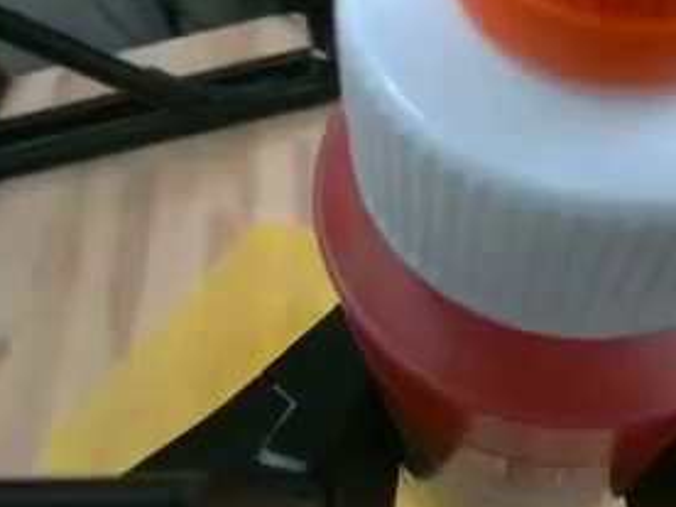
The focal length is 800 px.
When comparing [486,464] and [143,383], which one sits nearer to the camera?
[486,464]

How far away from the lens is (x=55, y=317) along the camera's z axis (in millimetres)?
596

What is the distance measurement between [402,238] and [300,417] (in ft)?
0.08

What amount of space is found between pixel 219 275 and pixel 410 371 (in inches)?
16.81

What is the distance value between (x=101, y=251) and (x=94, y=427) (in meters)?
0.22

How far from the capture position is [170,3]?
6.276 feet

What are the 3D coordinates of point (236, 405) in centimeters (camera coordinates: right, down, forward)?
(-0.8, 1.3, 7.2)

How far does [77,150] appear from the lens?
0.73 metres

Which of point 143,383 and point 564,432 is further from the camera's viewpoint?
point 143,383

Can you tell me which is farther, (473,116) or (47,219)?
(47,219)

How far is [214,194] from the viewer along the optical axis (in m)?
0.65

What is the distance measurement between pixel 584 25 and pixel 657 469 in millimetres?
65

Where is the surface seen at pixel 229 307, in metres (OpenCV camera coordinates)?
(-0.063, 0.031, 0.495)

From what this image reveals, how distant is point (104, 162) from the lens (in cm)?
72.2

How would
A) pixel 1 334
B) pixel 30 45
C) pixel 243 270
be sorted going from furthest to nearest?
pixel 30 45 → pixel 1 334 → pixel 243 270

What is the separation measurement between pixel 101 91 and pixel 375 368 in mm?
776

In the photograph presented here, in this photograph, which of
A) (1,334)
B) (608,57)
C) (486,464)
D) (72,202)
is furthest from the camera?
(72,202)

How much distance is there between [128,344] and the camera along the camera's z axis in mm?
557

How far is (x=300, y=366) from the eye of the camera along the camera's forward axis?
7.9 cm

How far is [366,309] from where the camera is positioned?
0.06 metres

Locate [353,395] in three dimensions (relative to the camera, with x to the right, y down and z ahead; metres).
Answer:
(0.002, 0.013, 0.073)

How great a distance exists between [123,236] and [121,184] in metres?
0.07

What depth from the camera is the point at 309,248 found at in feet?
1.64
